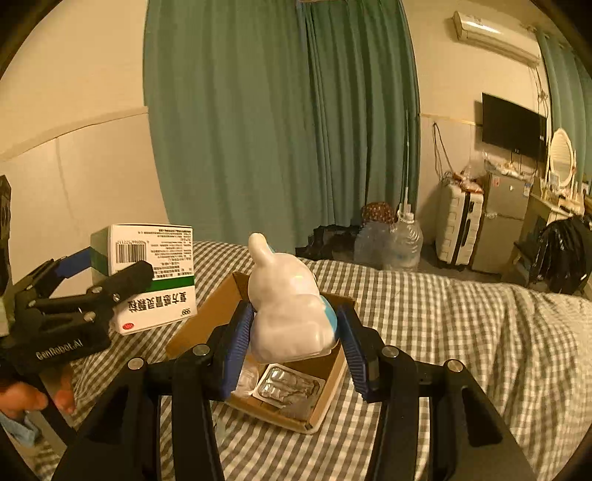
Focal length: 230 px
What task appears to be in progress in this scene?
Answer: Items appear to be being moved into or out of an open box on the bed.
Quick one: pixel [377, 243] or the foil blister pack @ [289, 386], which is farther out from the camera? Return JSON.
Answer: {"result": "pixel [377, 243]"}
Find the depth of the white rabbit figurine @ [290, 307]. (Unit: m) Return JSON.
Answer: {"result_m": 0.102}
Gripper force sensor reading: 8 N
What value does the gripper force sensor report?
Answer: 8 N
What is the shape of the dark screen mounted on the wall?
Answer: The screen is rectangular.
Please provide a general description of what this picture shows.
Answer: A gripper holds a white object above an open box on a checked bedcover, while another gripper at the left is beside a medicine carton, with curtains, a suitcase and a wall-mounted screen in the background.
Could you estimate how far the open cardboard box @ [219, 307] is from the camera? (Unit: m) Return JSON.
Answer: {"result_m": 0.363}
